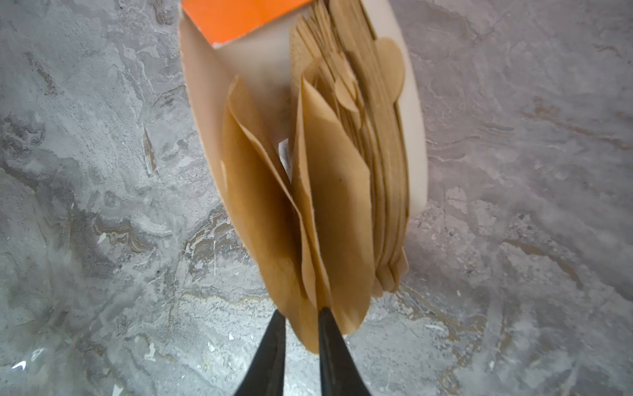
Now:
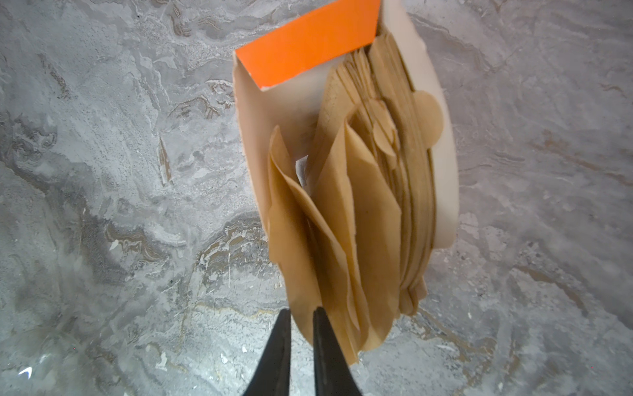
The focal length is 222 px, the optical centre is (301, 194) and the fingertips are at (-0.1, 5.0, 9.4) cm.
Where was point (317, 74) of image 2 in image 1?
[279, 34]
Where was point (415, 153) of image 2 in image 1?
[381, 109]
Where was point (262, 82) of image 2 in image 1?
[214, 38]
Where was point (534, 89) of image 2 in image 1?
[523, 55]
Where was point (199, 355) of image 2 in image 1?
[187, 344]
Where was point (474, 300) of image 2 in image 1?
[463, 277]
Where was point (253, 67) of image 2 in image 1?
[202, 20]
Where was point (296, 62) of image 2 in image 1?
[250, 15]
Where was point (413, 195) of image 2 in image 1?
[383, 157]
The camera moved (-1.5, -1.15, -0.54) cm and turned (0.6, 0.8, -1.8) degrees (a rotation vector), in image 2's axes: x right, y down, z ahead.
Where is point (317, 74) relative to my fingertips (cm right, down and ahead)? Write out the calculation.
Match in image 1: (279, 34)
Lens distortion: small
With the camera's turn undone = (279, 34) rotated by (-0.6, -0.8, 1.8) degrees = (281, 37)
Shift in y = 37 - 74 = -37 px
Pixels from centre = 37 - 194 = -157 px
Depth = (focal length * move down - pixels from centre * move ahead) / shift = (222 * (-1.15) - (-157) * (-0.54)) / (-37) = (-255.3 - 84.78) / (-37) = -340.08 / (-37) = 9.2 cm
Right of the camera ~ 0.7 cm
Down from the camera ~ -4.7 cm
From the fingertips = (right, down, depth) - fingertips = (0.7, -4.7, 9.2) - (-0.1, 5.0, 9.4) = (0.8, -9.7, -0.2) cm
Between the fingers? no
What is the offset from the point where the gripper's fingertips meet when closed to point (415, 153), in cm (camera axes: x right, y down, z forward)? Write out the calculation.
Match in image 1: (381, 109)
Lens distortion: small
With the camera's turn undone = (381, 109) rotated by (-0.6, -0.8, 1.8) degrees = (380, 115)
Shift in y = 115 - 153 = -38 px
Pixels from centre = 115 - 194 = -79 px
Depth = (focal length * move down - pixels from centre * move ahead) / shift = (222 * (-1.15) - (-79) * (-0.54)) / (-38) = (-255.3 - 42.66) / (-38) = -297.96 / (-38) = 7.8 cm
Right of the camera = (x - centre x) * depth / focal length = (415 - 301) * 7.8 / 222 = 4.0 cm
Down from the camera = (y - centre y) * depth / focal length = (153 - 194) * 7.8 / 222 = -1.4 cm
From the fingertips = (right, down, depth) - fingertips = (4.0, -1.4, 7.8) - (-0.1, 5.0, 9.4) = (4.1, -6.4, -1.6) cm
Between the fingers? no
